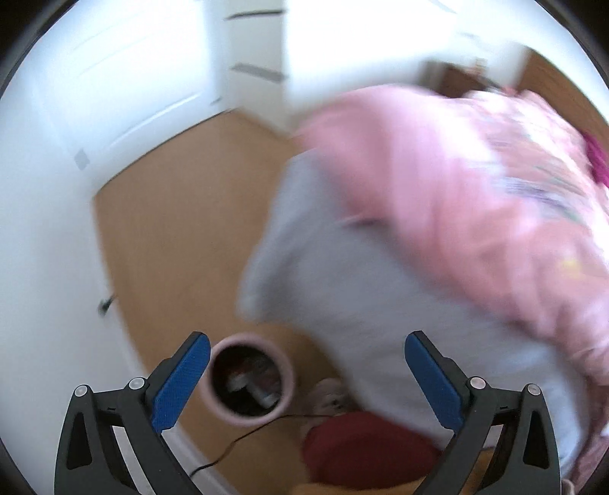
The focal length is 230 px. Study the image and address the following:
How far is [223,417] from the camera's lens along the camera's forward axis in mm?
365

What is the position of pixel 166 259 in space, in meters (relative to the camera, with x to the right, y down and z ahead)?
(-0.526, -0.017, 0.767)

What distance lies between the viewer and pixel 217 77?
0.978 meters

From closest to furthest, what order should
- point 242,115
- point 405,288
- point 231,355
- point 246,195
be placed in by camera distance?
1. point 405,288
2. point 231,355
3. point 246,195
4. point 242,115

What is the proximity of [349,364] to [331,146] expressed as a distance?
20.0cm

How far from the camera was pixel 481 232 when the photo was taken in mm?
136

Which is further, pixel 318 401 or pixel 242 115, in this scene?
pixel 242 115

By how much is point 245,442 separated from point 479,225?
2.435ft

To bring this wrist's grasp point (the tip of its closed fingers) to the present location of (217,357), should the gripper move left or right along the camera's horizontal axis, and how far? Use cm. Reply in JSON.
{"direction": "left", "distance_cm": 18.2}

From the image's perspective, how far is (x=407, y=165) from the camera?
0.144 metres

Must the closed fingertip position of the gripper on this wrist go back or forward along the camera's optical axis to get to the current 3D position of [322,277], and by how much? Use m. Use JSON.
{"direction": "forward", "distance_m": 0.078}

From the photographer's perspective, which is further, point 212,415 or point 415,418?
point 212,415

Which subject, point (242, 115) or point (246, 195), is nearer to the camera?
point (246, 195)

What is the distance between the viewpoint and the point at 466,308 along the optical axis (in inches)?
5.79

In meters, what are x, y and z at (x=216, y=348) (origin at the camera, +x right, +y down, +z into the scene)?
(-0.178, 0.166, 0.417)

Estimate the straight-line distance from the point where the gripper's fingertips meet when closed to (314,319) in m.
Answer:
0.105

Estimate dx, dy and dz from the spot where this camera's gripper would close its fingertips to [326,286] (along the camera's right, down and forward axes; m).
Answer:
(0.018, -0.015, 0.078)

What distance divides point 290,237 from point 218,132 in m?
1.235

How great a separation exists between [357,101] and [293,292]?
0.196m

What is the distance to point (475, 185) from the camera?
151 mm

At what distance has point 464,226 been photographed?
13.9cm

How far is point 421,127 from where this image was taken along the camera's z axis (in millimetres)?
145

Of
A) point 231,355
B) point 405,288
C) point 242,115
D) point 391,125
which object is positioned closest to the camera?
point 391,125

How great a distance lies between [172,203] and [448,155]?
3.375ft

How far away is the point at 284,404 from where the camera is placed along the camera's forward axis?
38.2 cm

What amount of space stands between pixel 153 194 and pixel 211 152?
356mm

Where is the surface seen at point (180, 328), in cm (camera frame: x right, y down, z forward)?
(-41.1, 20.7, 66.5)
